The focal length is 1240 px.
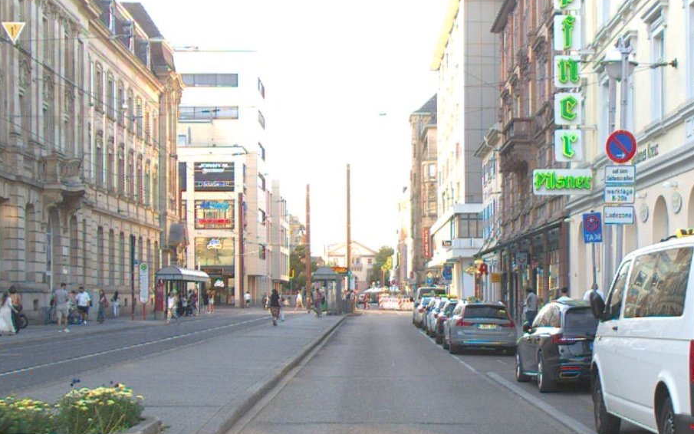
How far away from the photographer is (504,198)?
67.2 meters

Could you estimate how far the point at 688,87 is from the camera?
28509mm

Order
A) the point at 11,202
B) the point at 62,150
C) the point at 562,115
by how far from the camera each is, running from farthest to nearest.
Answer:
1. the point at 62,150
2. the point at 11,202
3. the point at 562,115

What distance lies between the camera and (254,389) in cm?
1723

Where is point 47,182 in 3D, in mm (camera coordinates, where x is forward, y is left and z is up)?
(60436, 14357, 1563)

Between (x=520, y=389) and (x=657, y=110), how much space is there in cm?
1454

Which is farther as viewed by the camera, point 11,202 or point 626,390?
point 11,202

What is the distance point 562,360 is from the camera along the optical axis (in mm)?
18545

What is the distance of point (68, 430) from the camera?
1166 cm

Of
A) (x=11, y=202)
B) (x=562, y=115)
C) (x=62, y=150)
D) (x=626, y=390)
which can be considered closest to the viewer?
(x=626, y=390)

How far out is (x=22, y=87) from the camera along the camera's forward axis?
194ft

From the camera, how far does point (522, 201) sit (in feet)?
192

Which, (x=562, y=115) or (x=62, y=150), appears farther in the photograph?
(x=62, y=150)

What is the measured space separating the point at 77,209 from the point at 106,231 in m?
11.9

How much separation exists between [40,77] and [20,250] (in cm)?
935

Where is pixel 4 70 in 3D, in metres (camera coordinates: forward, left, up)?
(56.82, 15.33, 6.25)

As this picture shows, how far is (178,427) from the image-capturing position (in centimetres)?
1279

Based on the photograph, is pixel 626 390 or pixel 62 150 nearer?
pixel 626 390

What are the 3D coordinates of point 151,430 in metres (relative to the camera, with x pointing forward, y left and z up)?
(12.22, 1.93, -2.01)

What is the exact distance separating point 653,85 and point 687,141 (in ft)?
13.8

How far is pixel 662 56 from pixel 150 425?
2252 centimetres

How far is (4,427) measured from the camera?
39.5 feet

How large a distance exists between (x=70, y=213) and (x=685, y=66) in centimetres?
4267
